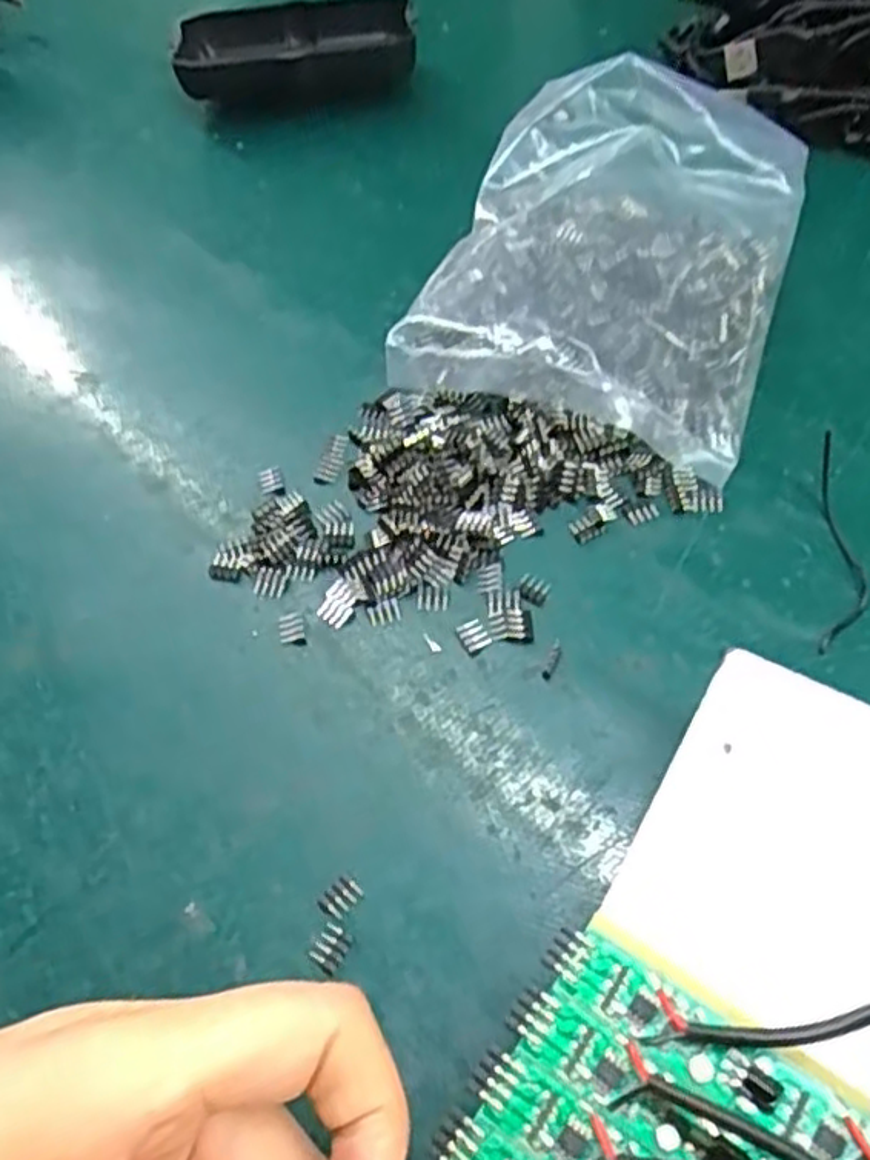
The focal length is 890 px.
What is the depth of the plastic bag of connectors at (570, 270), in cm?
32.9
